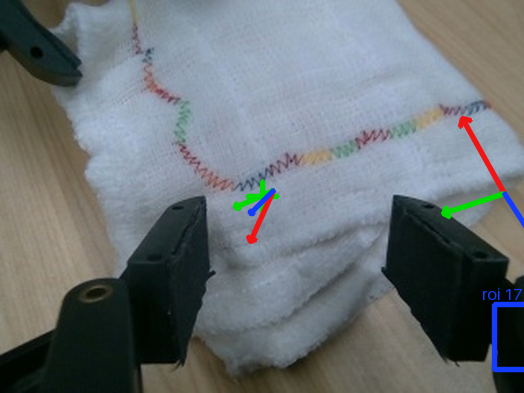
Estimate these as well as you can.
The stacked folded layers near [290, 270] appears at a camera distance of one hundred five millimetres.
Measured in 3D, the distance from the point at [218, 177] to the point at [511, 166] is one hundred two millimetres.
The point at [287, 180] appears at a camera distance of one hundred fourteen millimetres.
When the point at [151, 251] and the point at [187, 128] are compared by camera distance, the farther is the point at [187, 128].
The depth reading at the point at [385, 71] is one hundred twenty-six millimetres.
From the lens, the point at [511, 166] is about one hundred twenty-two millimetres away.
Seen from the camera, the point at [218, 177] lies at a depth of one hundred thirteen millimetres.
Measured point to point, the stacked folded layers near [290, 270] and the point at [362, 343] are thirty-six millimetres apart.
